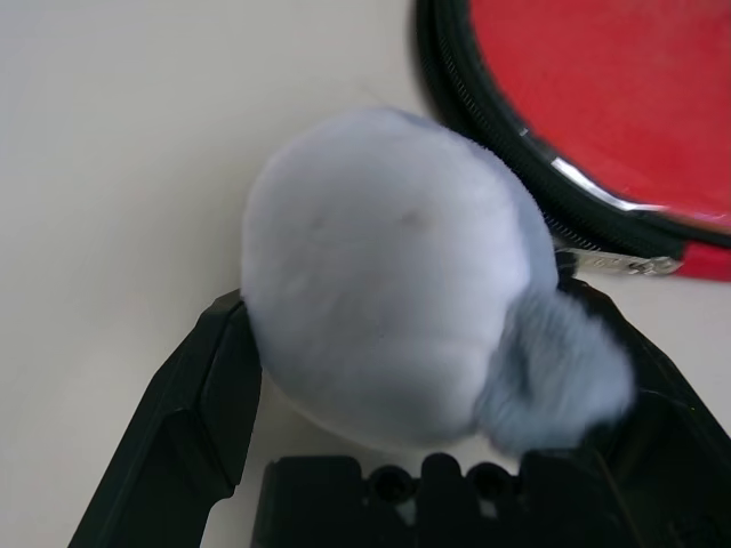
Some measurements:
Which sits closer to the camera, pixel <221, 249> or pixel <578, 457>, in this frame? Pixel <578, 457>
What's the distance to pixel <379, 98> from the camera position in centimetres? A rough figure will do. 16 cm
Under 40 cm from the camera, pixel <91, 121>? Yes
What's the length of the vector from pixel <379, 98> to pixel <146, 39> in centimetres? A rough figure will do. 9 cm
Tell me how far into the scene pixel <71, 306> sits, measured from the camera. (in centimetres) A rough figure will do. 15 cm
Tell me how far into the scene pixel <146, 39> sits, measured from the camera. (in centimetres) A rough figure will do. 17 cm
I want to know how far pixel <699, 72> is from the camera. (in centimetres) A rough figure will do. 15 cm
